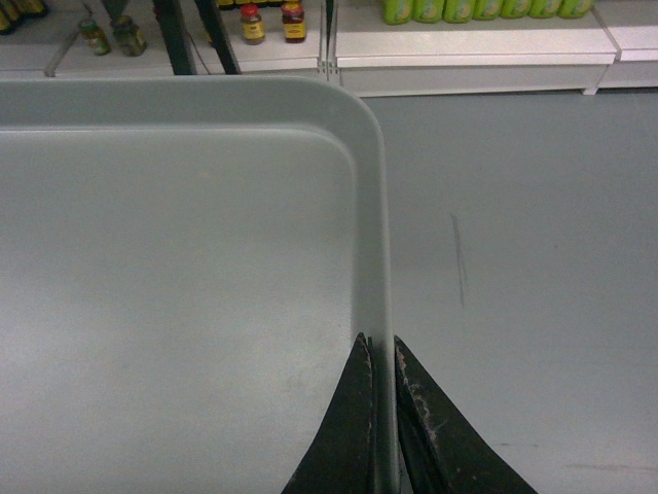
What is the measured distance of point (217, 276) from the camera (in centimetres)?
11.7

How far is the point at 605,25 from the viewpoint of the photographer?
1346 mm

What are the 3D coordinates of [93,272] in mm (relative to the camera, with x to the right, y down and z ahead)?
(-70, 5, 118)

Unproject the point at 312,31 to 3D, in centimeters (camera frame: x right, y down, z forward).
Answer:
(-8.2, -76.2, 139.4)

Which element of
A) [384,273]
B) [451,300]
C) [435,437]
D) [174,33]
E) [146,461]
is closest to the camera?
[435,437]

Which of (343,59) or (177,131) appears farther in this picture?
(343,59)

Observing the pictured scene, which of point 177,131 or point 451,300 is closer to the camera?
point 177,131

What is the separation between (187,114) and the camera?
0.143 m

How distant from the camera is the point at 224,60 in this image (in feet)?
3.544

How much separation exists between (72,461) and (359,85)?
145.3 cm

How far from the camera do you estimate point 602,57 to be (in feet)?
4.212

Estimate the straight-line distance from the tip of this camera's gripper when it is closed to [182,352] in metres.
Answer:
0.048

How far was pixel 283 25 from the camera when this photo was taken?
1421 mm

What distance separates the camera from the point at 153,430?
3.77 inches

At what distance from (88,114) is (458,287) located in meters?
0.981

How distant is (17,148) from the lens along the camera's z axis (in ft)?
0.478

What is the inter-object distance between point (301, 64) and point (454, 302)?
2.916 feet

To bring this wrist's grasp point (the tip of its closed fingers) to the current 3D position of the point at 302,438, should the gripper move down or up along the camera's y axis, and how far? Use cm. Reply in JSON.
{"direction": "down", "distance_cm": 2.0}

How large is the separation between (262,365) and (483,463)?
5.7cm

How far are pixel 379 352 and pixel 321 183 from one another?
0.210ft

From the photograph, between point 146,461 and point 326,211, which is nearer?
point 146,461

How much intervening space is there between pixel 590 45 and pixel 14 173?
1.600 metres

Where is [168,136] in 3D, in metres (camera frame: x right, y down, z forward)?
(-0.060, -0.042, 0.145)

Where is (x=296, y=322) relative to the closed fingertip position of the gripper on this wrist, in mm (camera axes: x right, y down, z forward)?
(-19, -5, 8)

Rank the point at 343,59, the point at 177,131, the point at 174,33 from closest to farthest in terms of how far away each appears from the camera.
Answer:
the point at 177,131 → the point at 174,33 → the point at 343,59

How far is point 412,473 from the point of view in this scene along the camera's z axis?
72 mm

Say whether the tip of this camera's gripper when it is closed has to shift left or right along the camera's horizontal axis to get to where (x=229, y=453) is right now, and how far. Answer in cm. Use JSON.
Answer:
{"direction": "left", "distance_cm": 3.4}
